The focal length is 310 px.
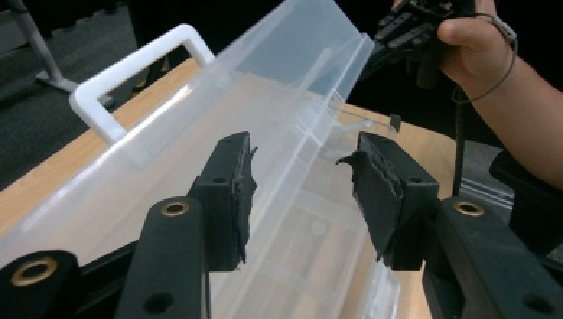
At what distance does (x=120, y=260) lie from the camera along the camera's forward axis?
0.068 metres

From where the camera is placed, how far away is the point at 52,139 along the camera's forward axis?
4.649ft

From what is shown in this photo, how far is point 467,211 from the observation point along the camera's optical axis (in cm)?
7.1

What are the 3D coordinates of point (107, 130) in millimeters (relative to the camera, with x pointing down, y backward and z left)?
(-20, -220, 122)

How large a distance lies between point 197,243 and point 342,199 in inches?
16.78

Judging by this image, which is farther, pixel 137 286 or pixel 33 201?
pixel 33 201

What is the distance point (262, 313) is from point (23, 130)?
1.626 meters

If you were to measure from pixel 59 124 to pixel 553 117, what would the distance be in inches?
69.87

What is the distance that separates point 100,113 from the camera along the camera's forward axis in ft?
0.712

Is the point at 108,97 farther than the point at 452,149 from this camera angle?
Yes

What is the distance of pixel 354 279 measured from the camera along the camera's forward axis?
15.30 inches

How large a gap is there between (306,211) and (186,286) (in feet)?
1.342

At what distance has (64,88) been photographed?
1619 mm

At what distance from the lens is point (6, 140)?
1.387 m

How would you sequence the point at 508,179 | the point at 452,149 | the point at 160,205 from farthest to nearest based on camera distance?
the point at 452,149 → the point at 508,179 → the point at 160,205

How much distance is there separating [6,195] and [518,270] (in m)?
0.586

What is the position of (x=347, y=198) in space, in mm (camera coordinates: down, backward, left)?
(59, -475, -99)

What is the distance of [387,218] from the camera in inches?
3.29

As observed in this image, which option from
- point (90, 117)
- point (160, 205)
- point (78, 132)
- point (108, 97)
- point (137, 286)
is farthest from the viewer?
point (108, 97)

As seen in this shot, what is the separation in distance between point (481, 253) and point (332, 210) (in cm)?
40.5

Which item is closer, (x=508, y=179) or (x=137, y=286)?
(x=137, y=286)

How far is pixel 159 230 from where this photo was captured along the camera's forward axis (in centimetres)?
6.5

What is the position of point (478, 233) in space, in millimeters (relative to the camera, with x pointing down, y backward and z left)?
(15, -64, -41)
